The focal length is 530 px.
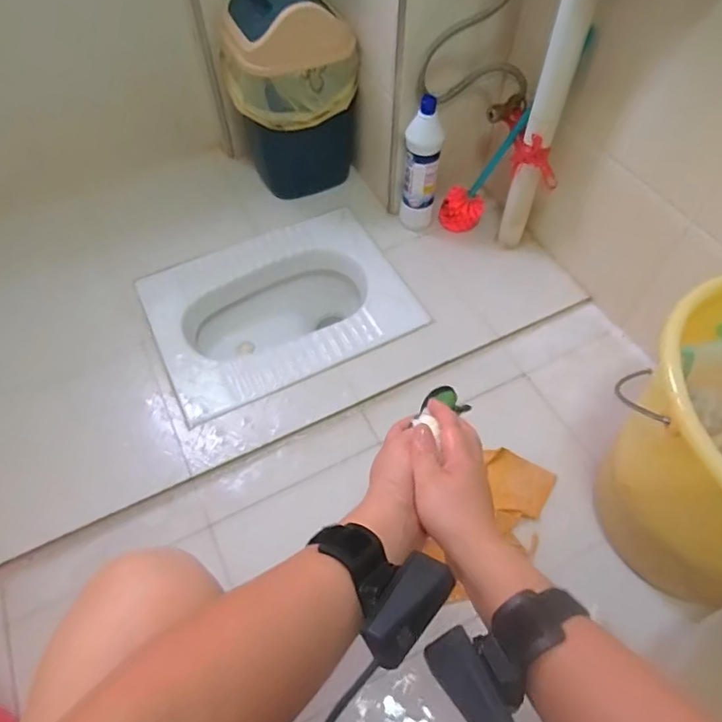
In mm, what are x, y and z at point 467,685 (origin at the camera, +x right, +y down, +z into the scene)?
(67, 205, 329)

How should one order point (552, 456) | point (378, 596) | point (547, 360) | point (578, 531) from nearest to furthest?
1. point (378, 596)
2. point (578, 531)
3. point (552, 456)
4. point (547, 360)

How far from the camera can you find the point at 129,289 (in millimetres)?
1010

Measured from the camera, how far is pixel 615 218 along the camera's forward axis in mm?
925

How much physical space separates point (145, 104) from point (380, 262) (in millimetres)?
505

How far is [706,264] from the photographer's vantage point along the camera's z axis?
80.4cm

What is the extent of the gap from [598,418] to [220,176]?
860mm

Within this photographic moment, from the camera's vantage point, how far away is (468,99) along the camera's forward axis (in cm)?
105.5

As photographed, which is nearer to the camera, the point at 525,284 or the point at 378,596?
the point at 378,596

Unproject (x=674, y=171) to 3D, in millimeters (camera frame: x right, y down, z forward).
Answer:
(478, -289, 800)

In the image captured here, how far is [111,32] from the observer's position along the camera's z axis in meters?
0.832

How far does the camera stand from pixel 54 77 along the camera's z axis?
0.769 metres

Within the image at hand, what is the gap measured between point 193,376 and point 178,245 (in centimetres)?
29.8

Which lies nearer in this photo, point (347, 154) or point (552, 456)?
point (552, 456)

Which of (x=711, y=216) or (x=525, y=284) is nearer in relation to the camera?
(x=711, y=216)

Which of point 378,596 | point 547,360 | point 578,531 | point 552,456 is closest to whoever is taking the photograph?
point 378,596

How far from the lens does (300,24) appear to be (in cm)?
90.8

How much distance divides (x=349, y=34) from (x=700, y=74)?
592mm

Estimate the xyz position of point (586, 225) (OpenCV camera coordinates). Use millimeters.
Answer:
(426, -255, 991)

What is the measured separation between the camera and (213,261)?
3.575 ft

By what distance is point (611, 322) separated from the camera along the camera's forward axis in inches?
40.18

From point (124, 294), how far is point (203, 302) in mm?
149

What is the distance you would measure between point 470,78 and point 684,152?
16.35 inches
